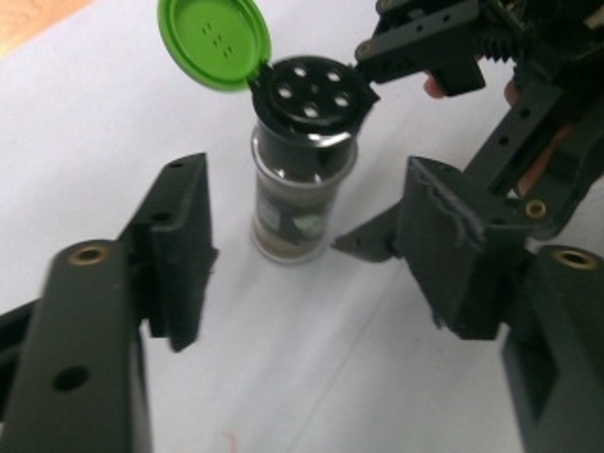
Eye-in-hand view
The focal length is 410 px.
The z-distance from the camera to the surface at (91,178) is 9 inches.
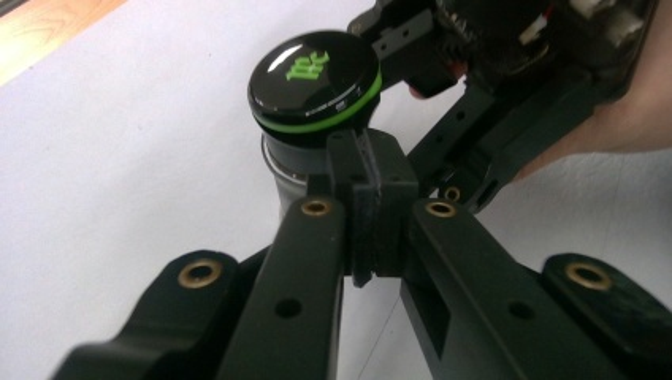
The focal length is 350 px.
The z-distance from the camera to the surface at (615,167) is 9 inches.
